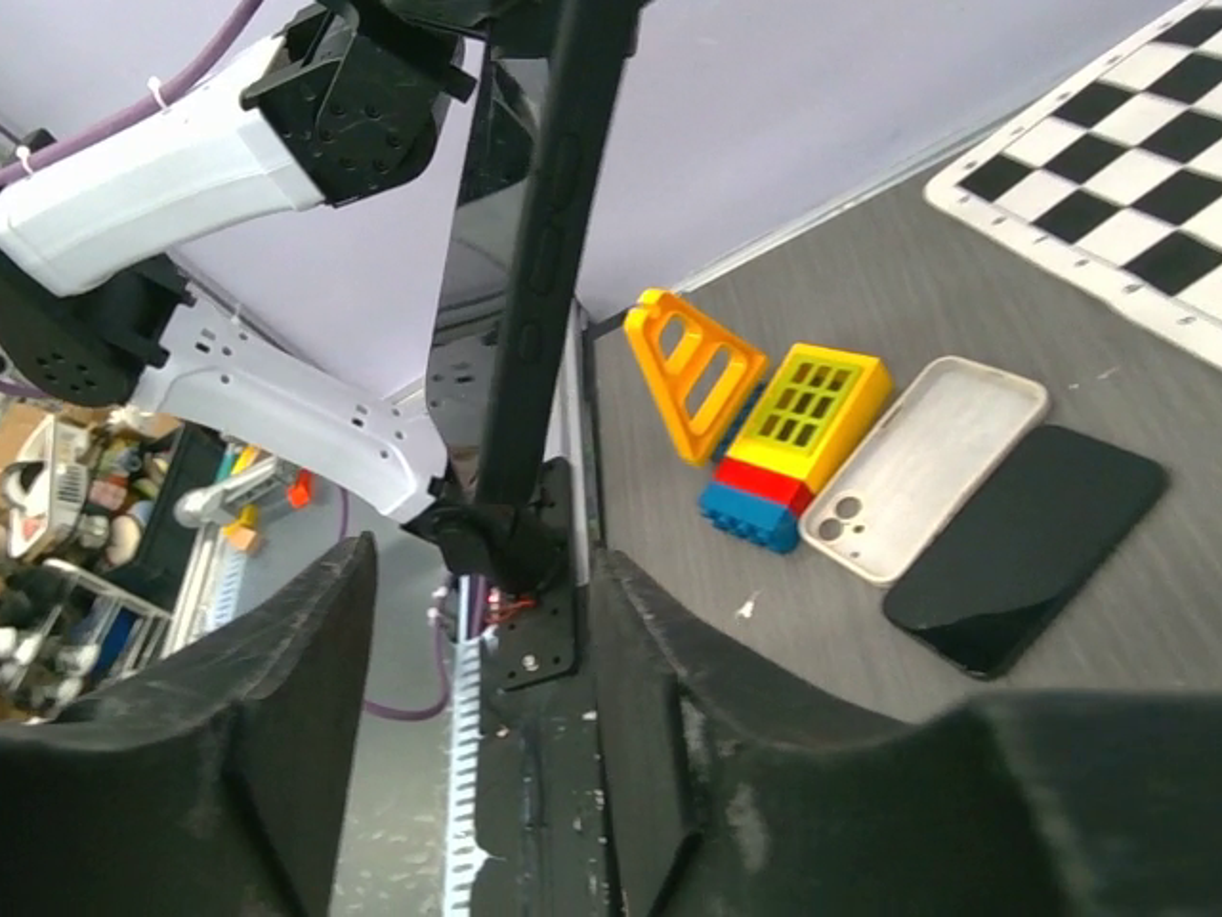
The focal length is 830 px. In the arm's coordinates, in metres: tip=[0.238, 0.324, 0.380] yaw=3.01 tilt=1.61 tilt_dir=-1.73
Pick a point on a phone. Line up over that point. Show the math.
Phone: at (1072, 488)
Where the gripper would land: below the picture
Error right in the picture ≈ 0.129 m
Error up in the picture ≈ 0.199 m
Picture right, in the arm's axes = (cos(yaw), sin(yaw)) = (cos(3.01), sin(3.01)) = (-0.991, 0.131)
Picture up, in the arm's axes = (-sin(yaw), cos(yaw)) = (-0.131, -0.991)
Move = error right × picture right + error up × picture up = 0.129 × (-0.991, 0.131) + 0.199 × (-0.131, -0.991) = (-0.154, -0.180) m
New position = tip + move = (0.238, 0.324) + (-0.154, -0.180) = (0.084, 0.144) m
Distance to move = √((-0.154)² + (-0.180)²) = 0.237 m
Lined up before the move (within 0.02 m)? 0.237 ≥ 0.02, so no
